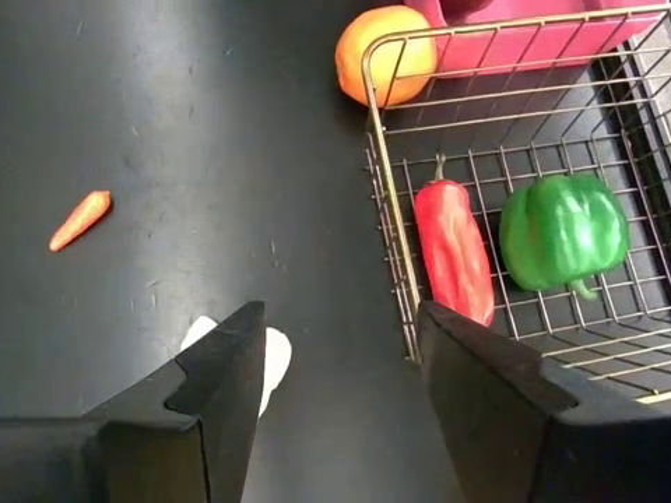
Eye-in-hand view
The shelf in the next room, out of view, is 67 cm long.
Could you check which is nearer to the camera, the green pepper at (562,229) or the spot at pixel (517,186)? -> The green pepper at (562,229), by the look of it.
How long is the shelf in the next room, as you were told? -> The shelf in the next room is 67 cm long.
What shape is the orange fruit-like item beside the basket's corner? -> Round, like a ball
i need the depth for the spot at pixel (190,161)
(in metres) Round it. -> Maybe 0.35 m.
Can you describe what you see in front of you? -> I see a dark, scuffed surface with a wire basket on the right holding a red pepper and a green pepper. An orange fruit and a pink container are near the top, and a small orange carrot-like item lies on the left. A white object is partly hidden behind one of my dark gripper fingers.
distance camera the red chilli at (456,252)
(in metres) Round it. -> 0.33 m from the camera.
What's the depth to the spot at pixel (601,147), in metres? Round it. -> 0.41 m or so.
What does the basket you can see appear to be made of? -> It seems to be made of metal wire.
